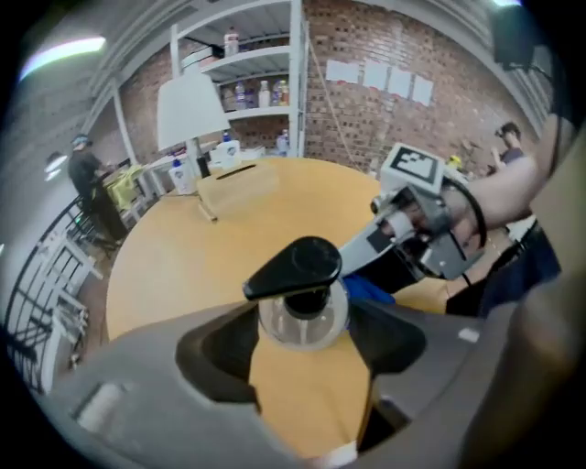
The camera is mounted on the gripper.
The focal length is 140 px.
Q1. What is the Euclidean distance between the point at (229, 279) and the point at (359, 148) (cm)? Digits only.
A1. 168.5

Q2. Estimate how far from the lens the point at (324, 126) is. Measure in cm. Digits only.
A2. 120.7

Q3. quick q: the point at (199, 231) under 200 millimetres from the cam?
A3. no

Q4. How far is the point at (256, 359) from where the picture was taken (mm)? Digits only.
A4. 144

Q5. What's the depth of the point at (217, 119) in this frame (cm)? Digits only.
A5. 26.7

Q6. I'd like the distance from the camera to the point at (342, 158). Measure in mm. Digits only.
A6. 1412

